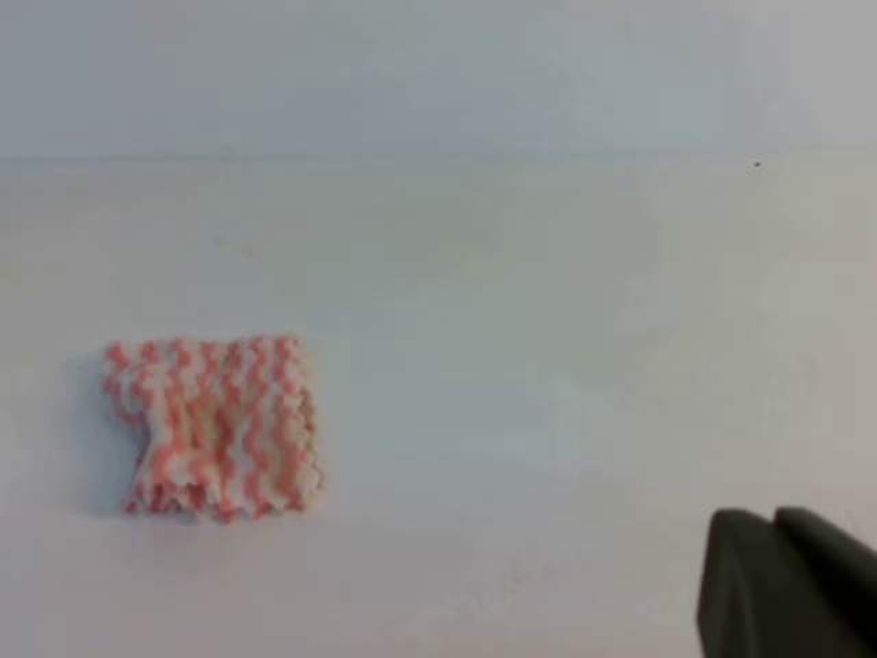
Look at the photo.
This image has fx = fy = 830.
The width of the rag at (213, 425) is 0.075 meters.
